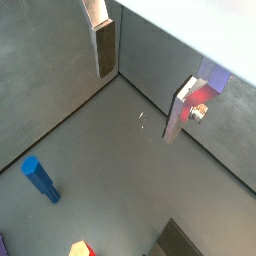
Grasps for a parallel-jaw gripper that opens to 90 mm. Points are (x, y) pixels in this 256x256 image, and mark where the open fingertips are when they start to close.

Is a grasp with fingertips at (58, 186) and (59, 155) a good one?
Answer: No

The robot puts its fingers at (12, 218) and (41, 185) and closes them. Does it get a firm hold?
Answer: No

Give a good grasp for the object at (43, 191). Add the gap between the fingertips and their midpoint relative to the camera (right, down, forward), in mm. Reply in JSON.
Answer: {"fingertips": [[26, 192], [51, 163]], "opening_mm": 43, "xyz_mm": [-126, 54, 230]}

